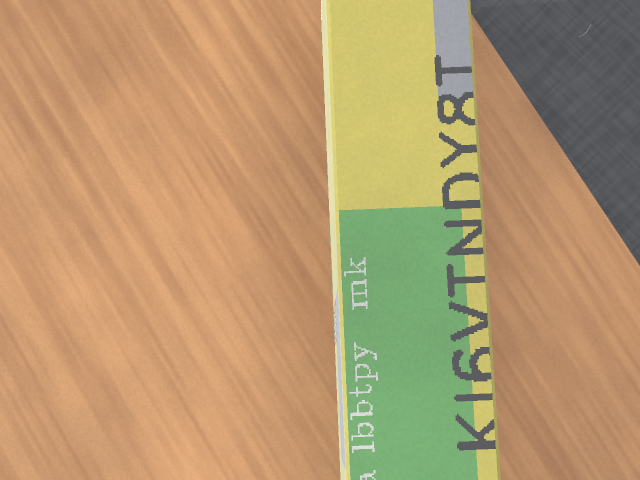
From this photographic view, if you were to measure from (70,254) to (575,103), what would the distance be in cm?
17.1

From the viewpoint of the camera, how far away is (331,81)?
0.245 meters

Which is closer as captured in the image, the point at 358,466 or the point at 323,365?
the point at 358,466

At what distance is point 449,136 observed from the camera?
0.243 m

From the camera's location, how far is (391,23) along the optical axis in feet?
0.811

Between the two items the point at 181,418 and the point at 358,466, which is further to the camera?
the point at 181,418

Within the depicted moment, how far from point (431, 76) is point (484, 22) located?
109 millimetres

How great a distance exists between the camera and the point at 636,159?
338 millimetres

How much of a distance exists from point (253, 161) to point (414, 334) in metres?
0.118

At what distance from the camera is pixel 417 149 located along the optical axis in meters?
0.243

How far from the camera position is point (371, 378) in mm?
235

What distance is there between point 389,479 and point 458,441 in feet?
0.058

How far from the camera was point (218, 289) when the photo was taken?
1.082 feet

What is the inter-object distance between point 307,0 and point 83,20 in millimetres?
74

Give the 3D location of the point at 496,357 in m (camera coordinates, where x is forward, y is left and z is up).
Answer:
(0.327, -0.056, -0.037)

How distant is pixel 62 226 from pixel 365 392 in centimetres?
14.1

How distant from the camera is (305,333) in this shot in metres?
0.328

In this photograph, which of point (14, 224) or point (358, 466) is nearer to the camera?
point (358, 466)

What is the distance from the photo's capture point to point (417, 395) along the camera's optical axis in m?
0.234

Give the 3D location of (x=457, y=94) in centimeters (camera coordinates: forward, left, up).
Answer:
(24.5, -3.2, 3.4)

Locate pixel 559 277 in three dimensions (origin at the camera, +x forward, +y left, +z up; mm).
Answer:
(330, -76, -12)
